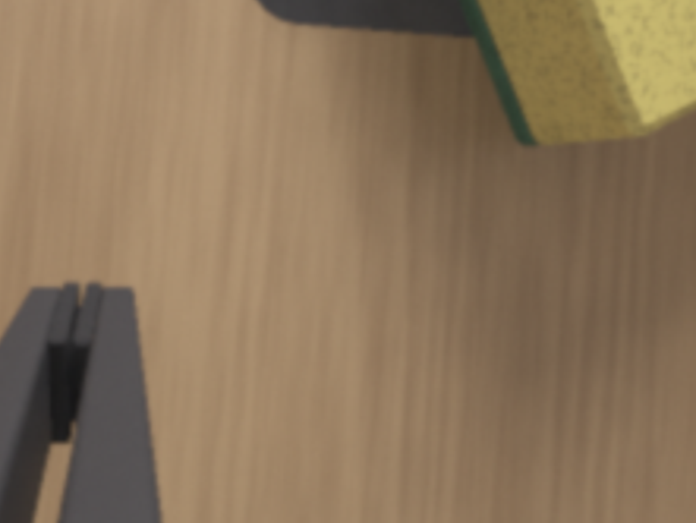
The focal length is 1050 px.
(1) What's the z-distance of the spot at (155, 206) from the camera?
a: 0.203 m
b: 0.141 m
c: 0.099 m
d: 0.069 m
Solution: a
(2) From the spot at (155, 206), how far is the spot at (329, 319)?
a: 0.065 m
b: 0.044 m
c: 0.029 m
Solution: b
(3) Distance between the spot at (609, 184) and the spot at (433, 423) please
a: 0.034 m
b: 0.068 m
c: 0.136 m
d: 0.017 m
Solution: b
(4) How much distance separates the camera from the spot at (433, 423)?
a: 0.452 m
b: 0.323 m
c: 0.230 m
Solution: c
